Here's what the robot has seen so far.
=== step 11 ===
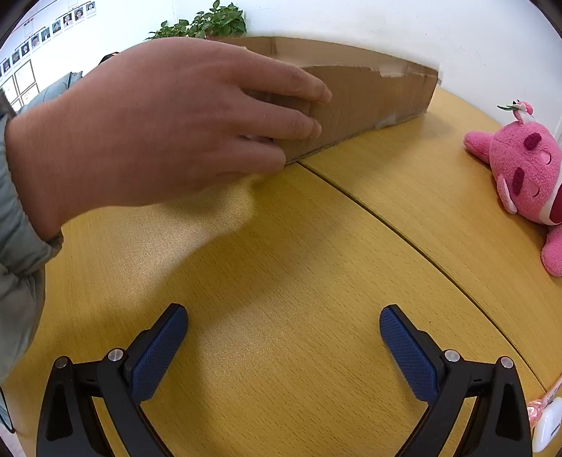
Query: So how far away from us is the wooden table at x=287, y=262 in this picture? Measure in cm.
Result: 13.5
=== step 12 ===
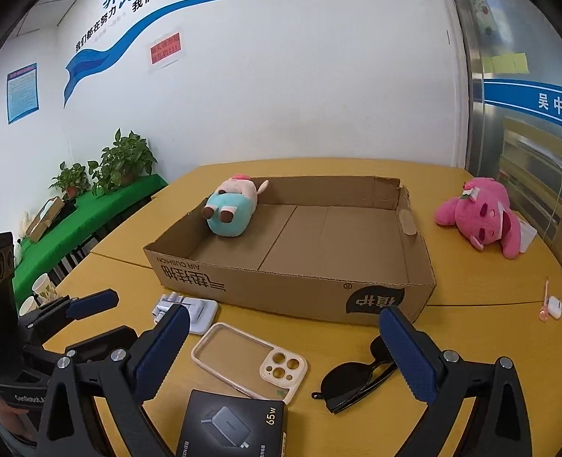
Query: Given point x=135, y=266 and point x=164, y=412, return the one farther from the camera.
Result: point x=135, y=266
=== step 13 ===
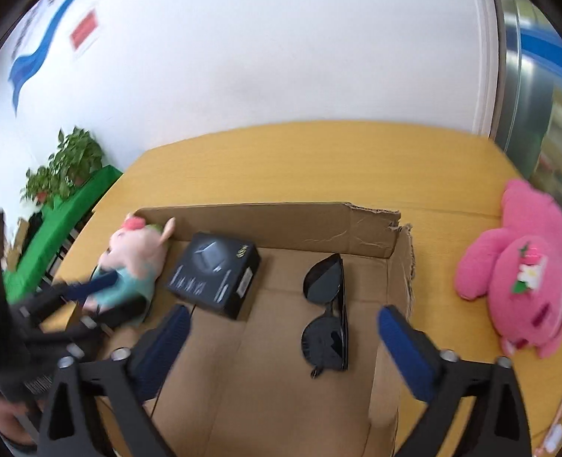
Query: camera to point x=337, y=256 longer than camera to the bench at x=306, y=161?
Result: no
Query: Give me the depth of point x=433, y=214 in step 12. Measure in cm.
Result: 48.9
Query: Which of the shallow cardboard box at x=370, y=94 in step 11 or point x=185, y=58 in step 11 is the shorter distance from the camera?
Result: point x=185, y=58 in step 11
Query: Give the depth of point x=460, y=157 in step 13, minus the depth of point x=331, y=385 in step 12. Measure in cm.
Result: 21.0
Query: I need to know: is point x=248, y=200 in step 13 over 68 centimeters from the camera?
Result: no
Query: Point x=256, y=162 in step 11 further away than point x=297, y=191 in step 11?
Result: no
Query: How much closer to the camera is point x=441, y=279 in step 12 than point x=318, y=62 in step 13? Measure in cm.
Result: 18.4
